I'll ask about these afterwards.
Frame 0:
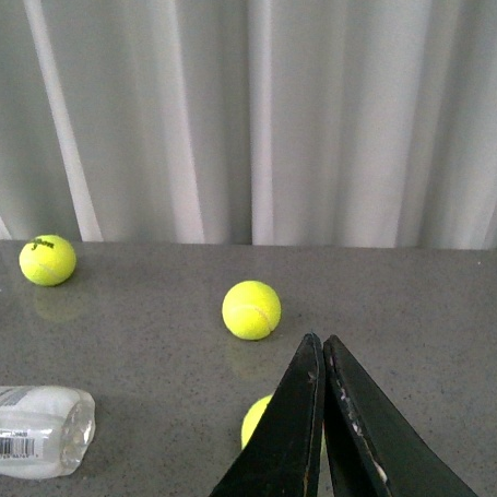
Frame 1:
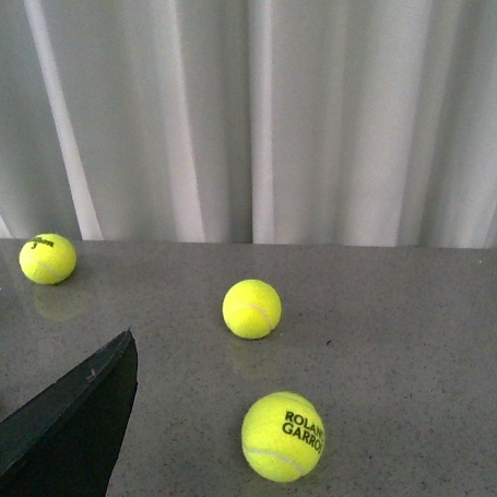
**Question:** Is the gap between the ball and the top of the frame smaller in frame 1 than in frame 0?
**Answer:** No

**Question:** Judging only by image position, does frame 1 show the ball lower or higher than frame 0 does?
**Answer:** Lower

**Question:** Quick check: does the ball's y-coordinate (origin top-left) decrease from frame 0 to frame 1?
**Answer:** No

